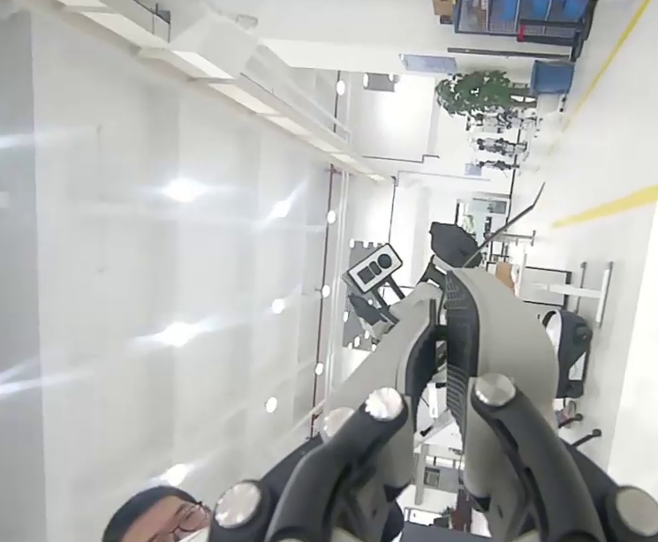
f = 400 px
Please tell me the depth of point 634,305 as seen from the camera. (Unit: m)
1.91

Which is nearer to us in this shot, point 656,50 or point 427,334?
point 427,334

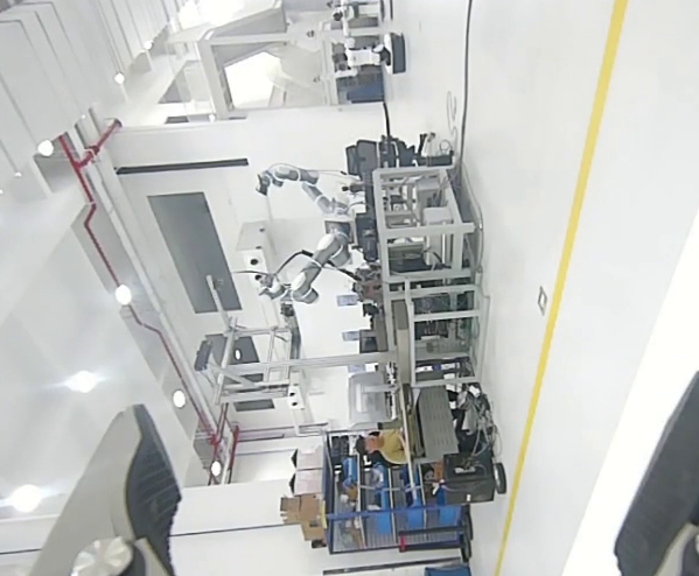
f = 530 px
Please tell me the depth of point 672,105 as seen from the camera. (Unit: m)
1.53

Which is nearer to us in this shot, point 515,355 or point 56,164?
point 515,355

